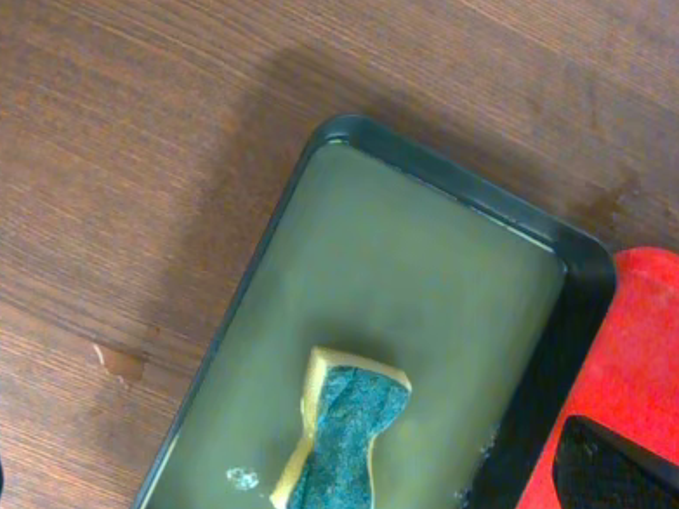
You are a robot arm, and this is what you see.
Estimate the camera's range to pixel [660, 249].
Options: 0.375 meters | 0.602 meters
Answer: 0.375 meters
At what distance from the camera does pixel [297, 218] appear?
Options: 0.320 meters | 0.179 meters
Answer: 0.320 meters
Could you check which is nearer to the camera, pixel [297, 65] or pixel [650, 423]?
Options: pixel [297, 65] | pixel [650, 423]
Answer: pixel [297, 65]
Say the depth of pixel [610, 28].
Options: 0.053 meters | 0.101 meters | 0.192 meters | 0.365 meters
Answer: 0.365 meters
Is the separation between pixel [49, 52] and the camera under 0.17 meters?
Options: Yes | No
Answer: No
